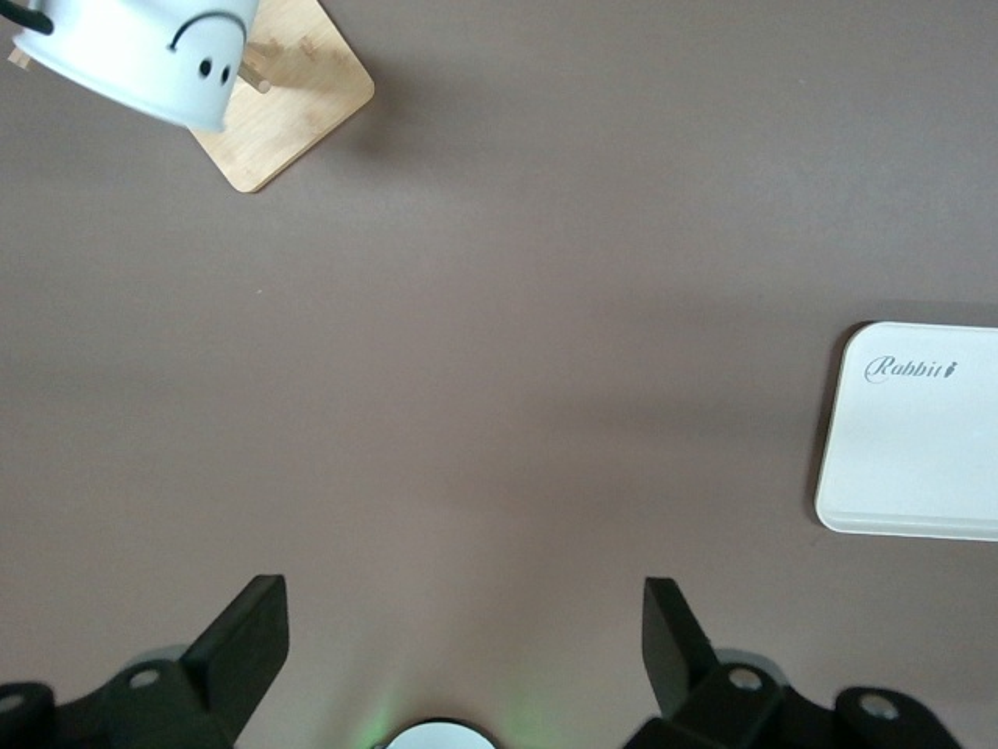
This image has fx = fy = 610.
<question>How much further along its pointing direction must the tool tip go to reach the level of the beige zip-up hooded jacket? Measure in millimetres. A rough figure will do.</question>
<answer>beige zip-up hooded jacket not visible</answer>
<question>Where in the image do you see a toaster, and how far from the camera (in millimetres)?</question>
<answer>no toaster visible</answer>
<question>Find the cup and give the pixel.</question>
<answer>(148,64)</answer>
